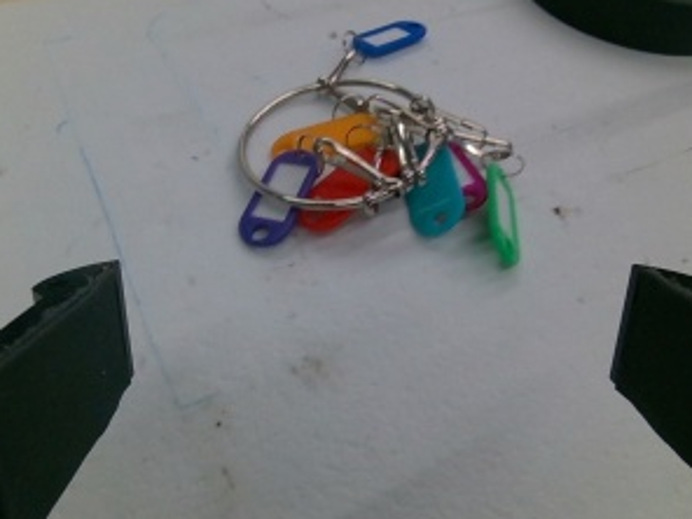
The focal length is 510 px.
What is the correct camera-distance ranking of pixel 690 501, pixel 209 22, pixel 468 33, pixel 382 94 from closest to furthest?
pixel 690 501 < pixel 382 94 < pixel 209 22 < pixel 468 33

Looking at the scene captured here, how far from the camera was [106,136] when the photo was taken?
21.7 cm

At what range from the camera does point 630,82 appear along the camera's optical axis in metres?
0.287

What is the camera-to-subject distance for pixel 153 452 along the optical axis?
145 mm

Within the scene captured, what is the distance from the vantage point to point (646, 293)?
0.090m

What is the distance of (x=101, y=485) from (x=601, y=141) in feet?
0.838

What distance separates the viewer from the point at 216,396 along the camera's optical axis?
15.7 centimetres

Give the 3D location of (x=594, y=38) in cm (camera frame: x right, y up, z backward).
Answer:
(15.0, 13.4, -31.1)

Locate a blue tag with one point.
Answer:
(389, 38)

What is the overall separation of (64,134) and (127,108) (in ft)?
0.099

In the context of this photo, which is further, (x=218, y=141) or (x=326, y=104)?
(x=326, y=104)

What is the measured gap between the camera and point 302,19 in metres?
0.289

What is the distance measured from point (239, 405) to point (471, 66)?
0.219m

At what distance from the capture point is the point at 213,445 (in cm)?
14.8

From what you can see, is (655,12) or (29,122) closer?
(29,122)

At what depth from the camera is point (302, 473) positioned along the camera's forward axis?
14.6cm

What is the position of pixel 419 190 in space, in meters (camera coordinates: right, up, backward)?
(0.029, 0.028, -0.206)

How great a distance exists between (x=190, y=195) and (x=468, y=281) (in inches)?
4.52
